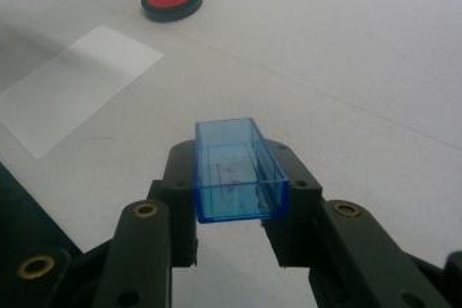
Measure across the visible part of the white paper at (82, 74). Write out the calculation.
True size ≈ 14.5 cm
Opposite edges: (11, 133), (126, 38)
Size in the image = sqrt((126 - 11)^2 + (133 - 38)^2) = 149 px
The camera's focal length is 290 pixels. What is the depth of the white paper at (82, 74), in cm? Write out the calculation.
Distance = focal length * true size / size in the image = 290 * 14.5 / 149 = 28.2 cm
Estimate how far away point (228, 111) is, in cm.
23.1
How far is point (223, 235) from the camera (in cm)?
17.8
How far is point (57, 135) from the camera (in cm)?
24.5
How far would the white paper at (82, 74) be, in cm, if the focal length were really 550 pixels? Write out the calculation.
Distance = focal length * true size / size in the image = 550 * 14.5 / 149 = 53.5 cm
